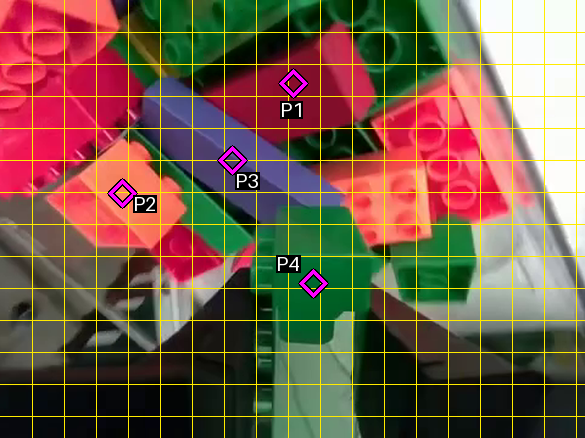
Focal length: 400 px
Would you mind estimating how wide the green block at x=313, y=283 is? It measures about 20 millimeters.
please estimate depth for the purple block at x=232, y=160 Its depth is about 130 millimeters.
